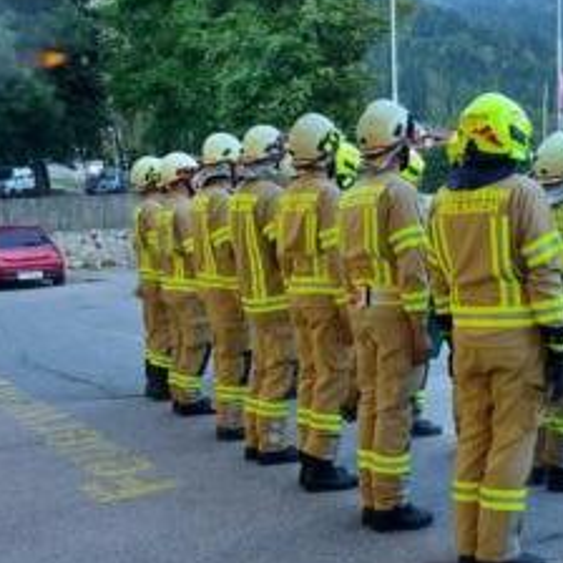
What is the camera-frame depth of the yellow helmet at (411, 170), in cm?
817.2
